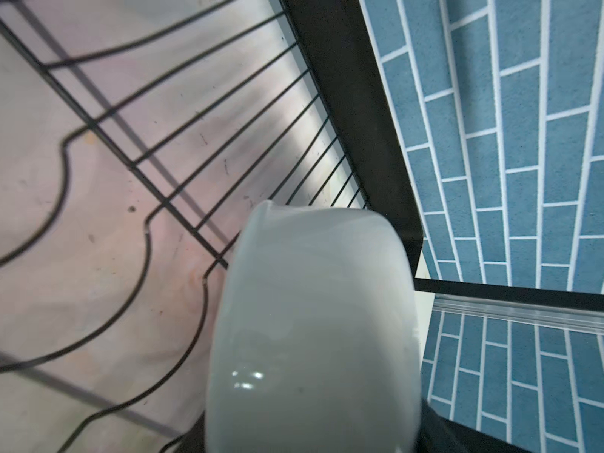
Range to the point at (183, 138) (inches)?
5.6 in
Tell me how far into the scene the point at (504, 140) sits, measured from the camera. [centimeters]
32.8 cm
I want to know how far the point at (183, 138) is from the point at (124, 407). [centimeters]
12.6 cm
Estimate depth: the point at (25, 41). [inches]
4.0 in
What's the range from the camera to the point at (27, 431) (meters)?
0.095 m
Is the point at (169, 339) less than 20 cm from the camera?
yes
